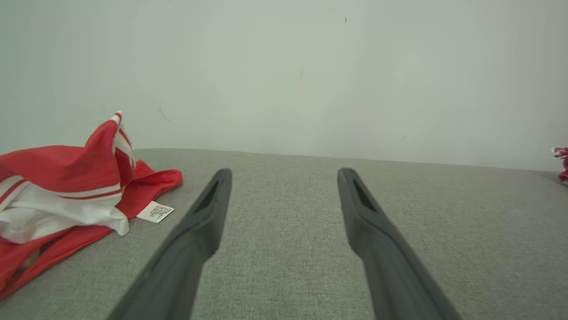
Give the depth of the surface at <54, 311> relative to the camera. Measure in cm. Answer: 19.2 centimetres.
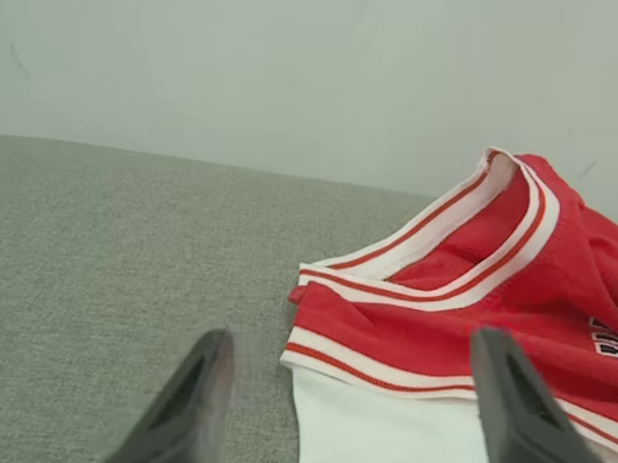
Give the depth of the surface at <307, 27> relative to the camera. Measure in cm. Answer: 54.5 centimetres.
